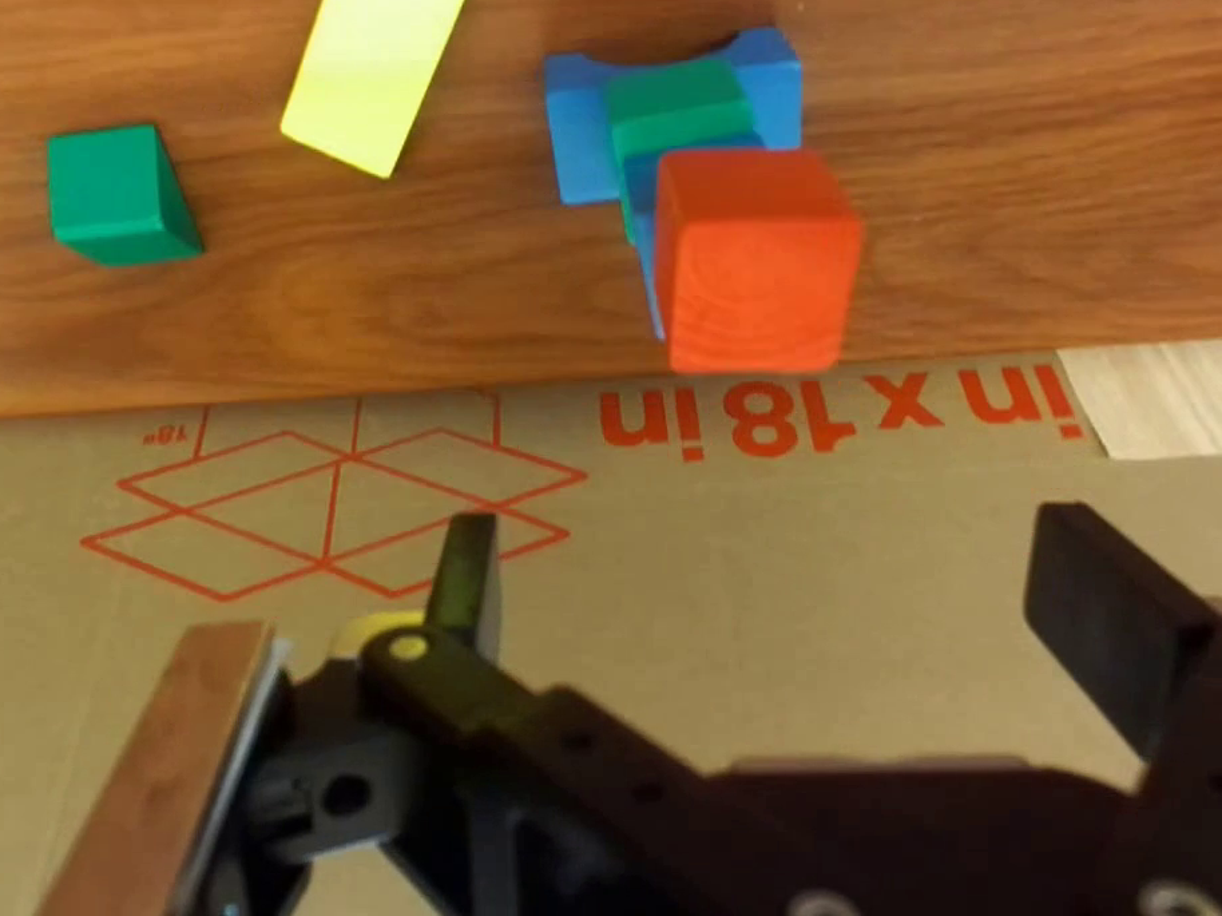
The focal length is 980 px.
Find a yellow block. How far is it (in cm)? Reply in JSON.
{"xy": [377, 62], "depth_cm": 24.1}
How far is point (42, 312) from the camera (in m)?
0.295
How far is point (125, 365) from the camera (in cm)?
30.8
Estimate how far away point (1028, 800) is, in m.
0.090
